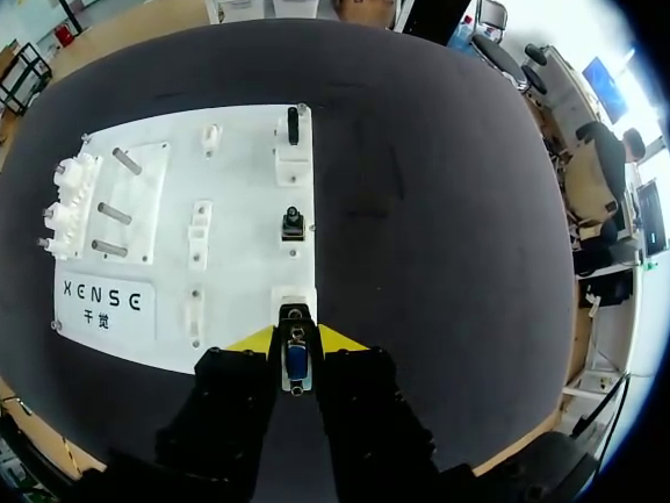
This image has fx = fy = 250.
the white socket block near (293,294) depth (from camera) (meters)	0.186
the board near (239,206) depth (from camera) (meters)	0.189
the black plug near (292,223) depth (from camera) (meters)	0.169
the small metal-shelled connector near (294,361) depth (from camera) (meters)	0.101
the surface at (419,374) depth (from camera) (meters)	0.203
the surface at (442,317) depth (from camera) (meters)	0.215
